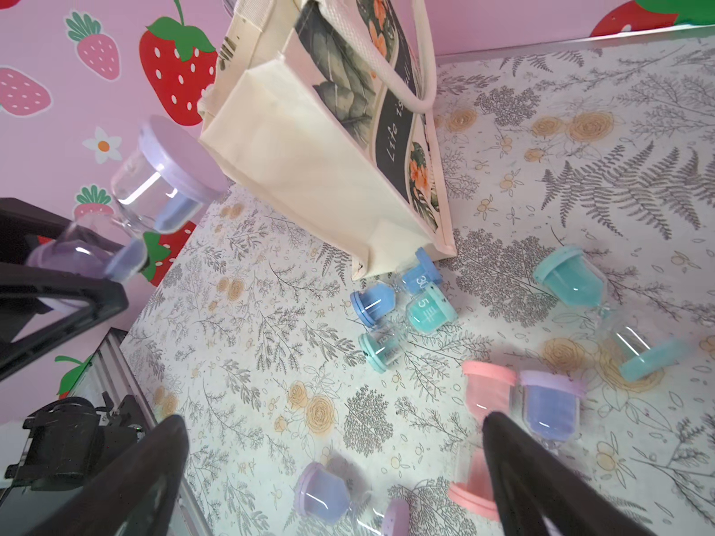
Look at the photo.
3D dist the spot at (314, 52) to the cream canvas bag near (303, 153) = 73 mm.
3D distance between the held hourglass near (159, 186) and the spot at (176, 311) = 537 mm.
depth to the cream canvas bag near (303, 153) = 255 mm.
